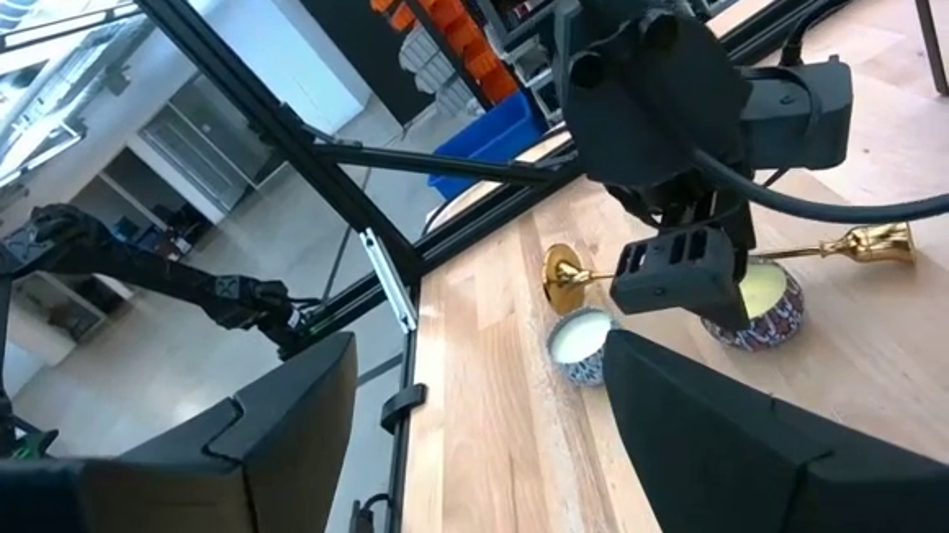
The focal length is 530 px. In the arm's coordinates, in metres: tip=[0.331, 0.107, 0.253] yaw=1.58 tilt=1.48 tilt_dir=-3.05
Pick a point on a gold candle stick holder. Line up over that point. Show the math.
Gold candle stick holder: pixel (871, 242)
Going straight down, the gripper lands: below the image
Gap right in the image: about 0.150 m
Gap up in the image: about 0.204 m
Image right, in the arm's axes = (cos(yaw), sin(yaw)) = (cos(1.58), sin(1.58)) = (-0.009, 1.000)
Image up, in the arm's axes = (-sin(yaw), cos(yaw)) = (-1.000, -0.009)
Move = gap right * image right + gap up * image up = 0.150 * (-0.009, 1.000) + 0.204 * (-1.000, -0.009) = (-0.205, 0.148) m
Target = tip + move = (0.331, 0.107) + (-0.205, 0.148) = (0.126, 0.255) m
Length of the move = sqrt((-0.205)^2 + 0.148^2) = 0.253 m
Already lined up (within 0.02 m)? 0.253 >= 0.02, so no
